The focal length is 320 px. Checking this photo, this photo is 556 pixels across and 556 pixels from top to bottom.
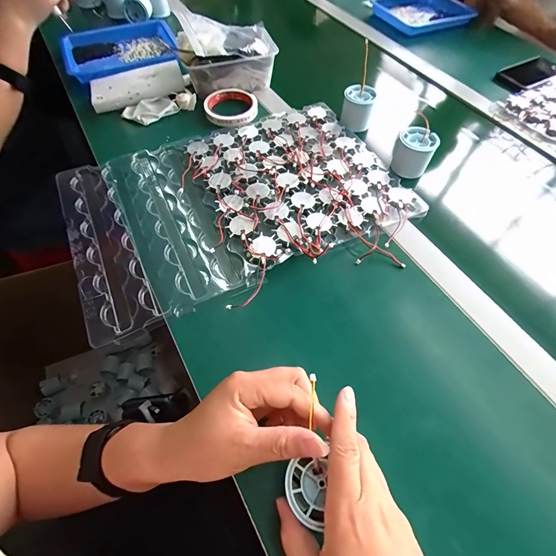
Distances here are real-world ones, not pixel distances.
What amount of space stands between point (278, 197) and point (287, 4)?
115.8cm

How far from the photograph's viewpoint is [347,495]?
0.202 meters

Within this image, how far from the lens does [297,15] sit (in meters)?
1.224

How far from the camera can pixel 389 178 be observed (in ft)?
1.532

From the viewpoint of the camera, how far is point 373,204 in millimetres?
434

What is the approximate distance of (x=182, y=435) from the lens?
0.813 feet

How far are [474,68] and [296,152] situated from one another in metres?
0.885

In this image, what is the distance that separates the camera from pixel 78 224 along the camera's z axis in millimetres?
416

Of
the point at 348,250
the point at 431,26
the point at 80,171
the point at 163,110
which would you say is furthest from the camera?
the point at 431,26

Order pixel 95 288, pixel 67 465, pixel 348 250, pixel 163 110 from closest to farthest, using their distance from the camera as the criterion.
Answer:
pixel 67 465 → pixel 95 288 → pixel 348 250 → pixel 163 110

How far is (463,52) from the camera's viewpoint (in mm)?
944

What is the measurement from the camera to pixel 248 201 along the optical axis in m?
0.428

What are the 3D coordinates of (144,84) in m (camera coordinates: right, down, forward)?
(-0.232, -0.337, 0.554)

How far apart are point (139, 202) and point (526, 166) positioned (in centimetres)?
66.1

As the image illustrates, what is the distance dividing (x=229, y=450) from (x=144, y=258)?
0.264 metres

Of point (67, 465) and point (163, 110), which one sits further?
point (163, 110)

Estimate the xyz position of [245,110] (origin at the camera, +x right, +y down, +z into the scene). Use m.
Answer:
(-0.056, -0.291, 0.554)

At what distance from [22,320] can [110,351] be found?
0.854ft

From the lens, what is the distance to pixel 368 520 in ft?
0.636

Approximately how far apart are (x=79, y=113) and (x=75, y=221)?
0.290 m

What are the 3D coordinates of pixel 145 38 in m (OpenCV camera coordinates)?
(-0.283, -0.515, 0.685)

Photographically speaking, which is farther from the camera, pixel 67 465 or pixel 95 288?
pixel 95 288

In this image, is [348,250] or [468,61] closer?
[348,250]
